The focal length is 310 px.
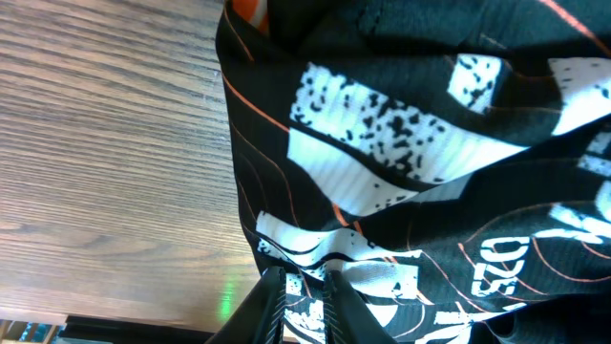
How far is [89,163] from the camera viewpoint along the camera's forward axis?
11.6cm

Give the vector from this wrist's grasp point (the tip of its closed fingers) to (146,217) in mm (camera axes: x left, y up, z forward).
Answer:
(74, 13, 49)

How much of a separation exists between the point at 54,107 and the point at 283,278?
0.290 feet

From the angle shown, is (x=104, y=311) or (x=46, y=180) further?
(x=104, y=311)

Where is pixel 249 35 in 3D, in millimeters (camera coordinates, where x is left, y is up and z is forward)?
(11, 27, 60)

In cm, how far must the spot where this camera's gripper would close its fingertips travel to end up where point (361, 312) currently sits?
3.3

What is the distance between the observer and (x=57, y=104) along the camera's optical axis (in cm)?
9.5

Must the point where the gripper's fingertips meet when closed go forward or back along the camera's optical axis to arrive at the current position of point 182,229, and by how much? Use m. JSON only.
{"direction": "forward", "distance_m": 0.055}

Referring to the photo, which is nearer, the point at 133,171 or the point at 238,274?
the point at 133,171

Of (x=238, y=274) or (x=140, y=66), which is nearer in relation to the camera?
(x=140, y=66)

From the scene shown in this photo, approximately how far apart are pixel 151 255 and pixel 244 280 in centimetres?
5.8

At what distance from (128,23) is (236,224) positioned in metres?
0.092

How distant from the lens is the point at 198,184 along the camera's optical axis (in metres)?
0.121

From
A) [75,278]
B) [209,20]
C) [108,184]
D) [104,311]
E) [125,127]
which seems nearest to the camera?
[209,20]

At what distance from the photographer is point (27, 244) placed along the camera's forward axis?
180mm

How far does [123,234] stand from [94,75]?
102 millimetres

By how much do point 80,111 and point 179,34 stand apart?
0.155 ft

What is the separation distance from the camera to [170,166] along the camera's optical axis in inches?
4.48

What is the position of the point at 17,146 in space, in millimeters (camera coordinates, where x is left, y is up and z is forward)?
(105, 10, 112)

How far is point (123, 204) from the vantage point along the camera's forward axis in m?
0.137

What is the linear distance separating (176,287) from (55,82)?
0.169 meters

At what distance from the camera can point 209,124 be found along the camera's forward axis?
0.096 metres

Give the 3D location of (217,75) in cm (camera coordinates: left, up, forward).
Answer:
(2.4, 2.6, 8.3)

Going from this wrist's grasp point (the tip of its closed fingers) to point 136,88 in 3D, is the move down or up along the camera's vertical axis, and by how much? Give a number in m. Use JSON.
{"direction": "up", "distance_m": 0.058}

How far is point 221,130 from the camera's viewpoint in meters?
0.098

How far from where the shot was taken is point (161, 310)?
0.878 ft

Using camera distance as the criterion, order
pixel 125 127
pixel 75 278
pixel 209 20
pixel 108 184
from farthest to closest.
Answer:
1. pixel 75 278
2. pixel 108 184
3. pixel 125 127
4. pixel 209 20
